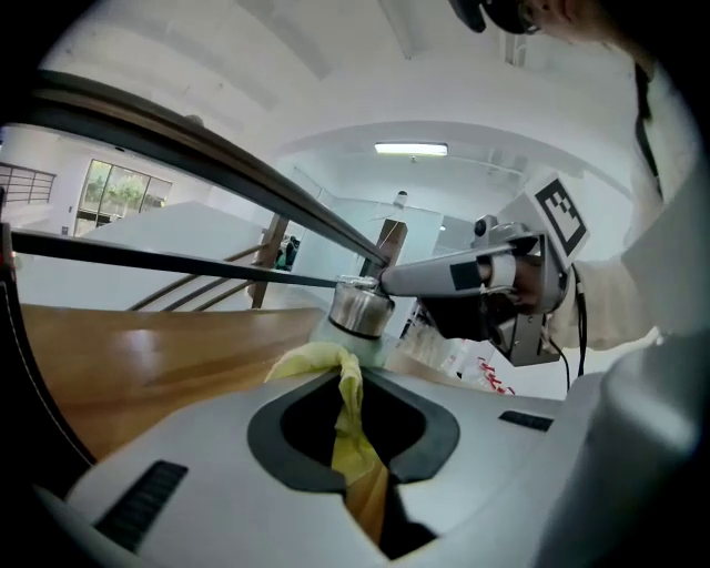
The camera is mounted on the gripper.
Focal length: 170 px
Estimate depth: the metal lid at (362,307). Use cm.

12.6 cm

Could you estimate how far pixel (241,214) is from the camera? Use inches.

107.7 in

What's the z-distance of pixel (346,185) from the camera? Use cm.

373.2 cm

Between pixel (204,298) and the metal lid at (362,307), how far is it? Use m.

2.152 m

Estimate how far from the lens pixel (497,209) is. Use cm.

238.7 cm

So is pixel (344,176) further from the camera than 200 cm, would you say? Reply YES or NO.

YES

